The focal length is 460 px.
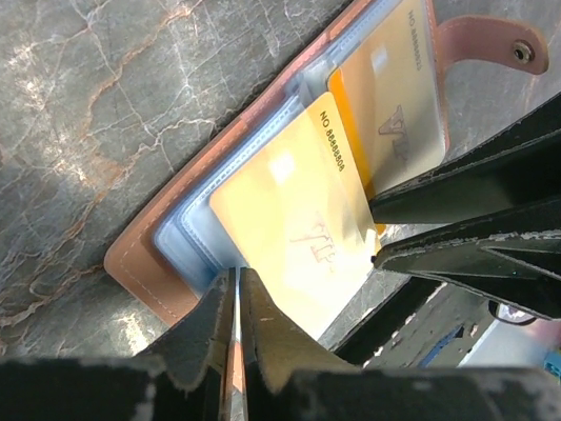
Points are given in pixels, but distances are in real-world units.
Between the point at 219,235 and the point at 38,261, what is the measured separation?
5.0 centimetres

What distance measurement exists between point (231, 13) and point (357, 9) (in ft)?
0.169

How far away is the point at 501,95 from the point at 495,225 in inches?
6.02

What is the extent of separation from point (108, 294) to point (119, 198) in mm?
28

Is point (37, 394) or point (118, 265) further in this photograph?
point (118, 265)

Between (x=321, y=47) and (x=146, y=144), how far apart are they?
0.067 metres

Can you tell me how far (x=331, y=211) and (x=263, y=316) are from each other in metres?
0.074

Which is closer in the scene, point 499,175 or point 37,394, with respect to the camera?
point 37,394

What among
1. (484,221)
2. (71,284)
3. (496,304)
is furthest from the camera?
(496,304)

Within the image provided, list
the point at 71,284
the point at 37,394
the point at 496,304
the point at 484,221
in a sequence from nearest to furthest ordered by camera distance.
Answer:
the point at 37,394 → the point at 71,284 → the point at 484,221 → the point at 496,304

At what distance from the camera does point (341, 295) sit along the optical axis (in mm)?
190

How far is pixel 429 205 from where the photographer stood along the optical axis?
0.184m

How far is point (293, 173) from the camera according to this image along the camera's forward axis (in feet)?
0.483

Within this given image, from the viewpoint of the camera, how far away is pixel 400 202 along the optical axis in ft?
0.598

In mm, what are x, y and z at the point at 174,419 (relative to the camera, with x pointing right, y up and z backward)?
(-10, -20, -42)

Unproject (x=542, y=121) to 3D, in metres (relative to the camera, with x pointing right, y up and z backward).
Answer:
(0.088, 0.030, -0.162)

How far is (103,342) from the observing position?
0.128 metres

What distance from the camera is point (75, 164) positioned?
10.7 cm

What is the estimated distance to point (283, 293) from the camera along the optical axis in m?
0.163

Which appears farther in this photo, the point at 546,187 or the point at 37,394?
the point at 546,187

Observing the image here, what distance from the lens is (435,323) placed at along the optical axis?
0.322 meters

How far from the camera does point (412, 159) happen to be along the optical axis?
20.5 centimetres

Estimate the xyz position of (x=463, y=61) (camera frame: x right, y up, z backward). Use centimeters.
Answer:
(8.9, 7.3, -23.3)
